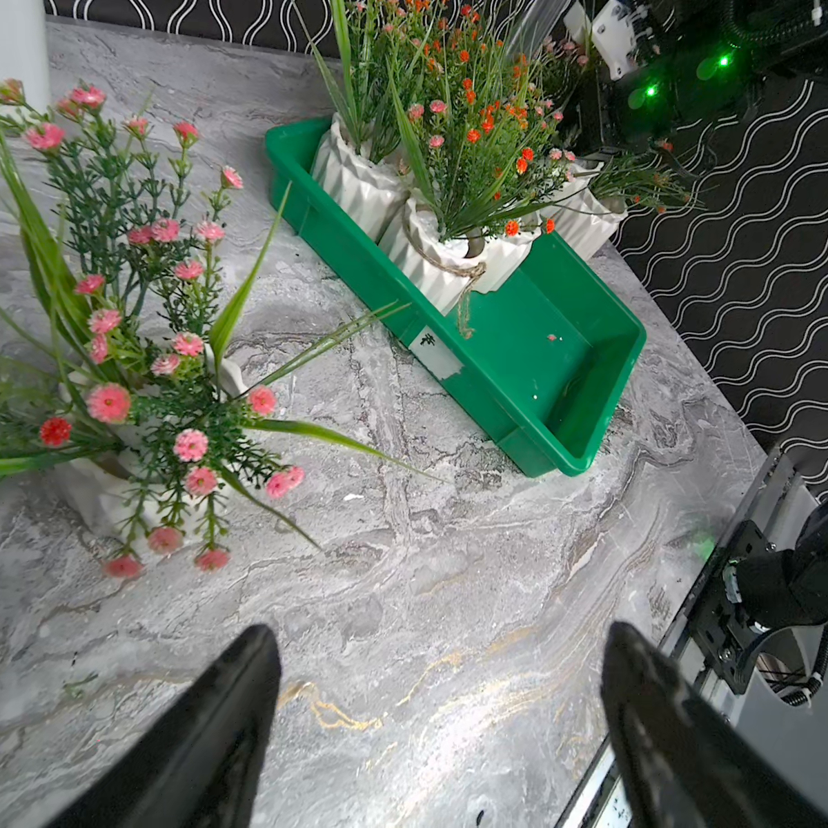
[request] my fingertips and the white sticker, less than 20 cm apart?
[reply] No.
